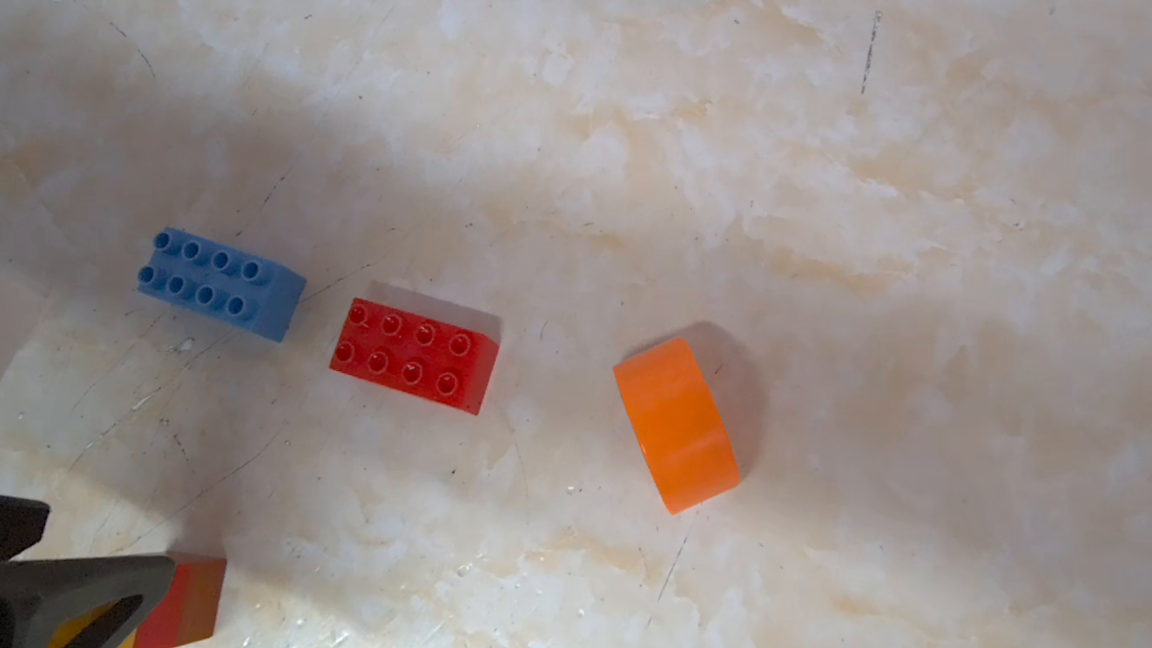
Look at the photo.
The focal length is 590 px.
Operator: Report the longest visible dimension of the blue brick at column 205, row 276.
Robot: about 7.0 centimeters
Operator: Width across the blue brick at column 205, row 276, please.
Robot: about 3.1 centimeters
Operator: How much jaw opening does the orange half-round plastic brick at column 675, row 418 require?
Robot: about 3.2 centimeters
